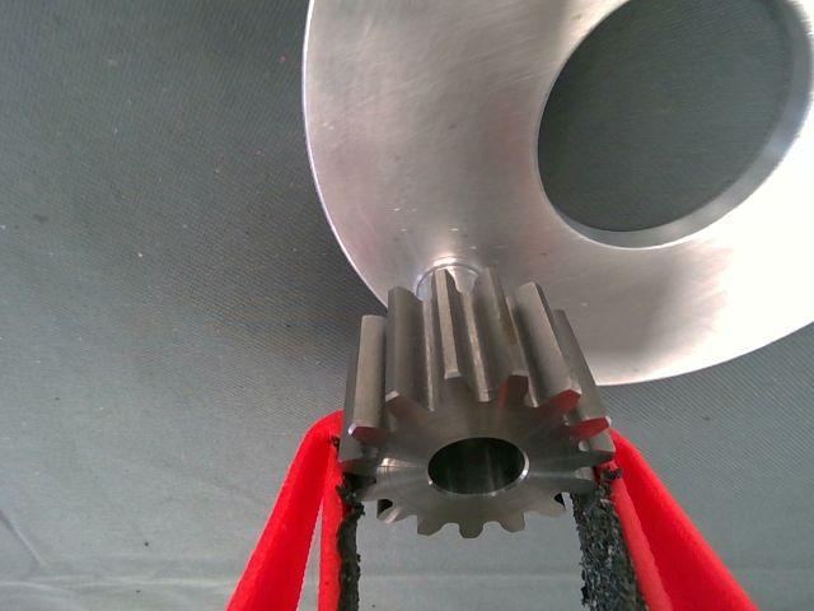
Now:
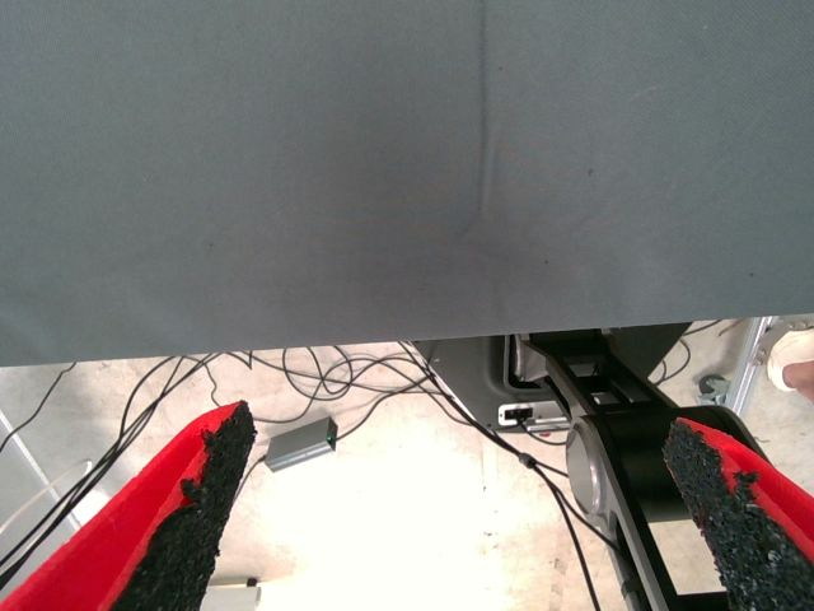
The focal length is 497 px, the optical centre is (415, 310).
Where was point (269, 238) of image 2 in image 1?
out of view
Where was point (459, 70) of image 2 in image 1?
out of view
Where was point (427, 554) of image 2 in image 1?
hidden
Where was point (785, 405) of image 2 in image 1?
hidden
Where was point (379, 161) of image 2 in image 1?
out of view
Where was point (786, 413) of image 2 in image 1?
hidden
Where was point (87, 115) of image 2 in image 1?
out of view
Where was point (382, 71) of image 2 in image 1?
out of view
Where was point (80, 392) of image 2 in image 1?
out of view
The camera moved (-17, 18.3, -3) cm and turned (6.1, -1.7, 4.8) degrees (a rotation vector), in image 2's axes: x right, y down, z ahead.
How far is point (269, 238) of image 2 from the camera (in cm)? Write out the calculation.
Same point in image 1: out of view, so can't triangulate
Depth ≈ 22.7 cm
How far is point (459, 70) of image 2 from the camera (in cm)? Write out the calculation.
Same point in image 1: out of view, so can't triangulate
Depth ≈ 19.4 cm
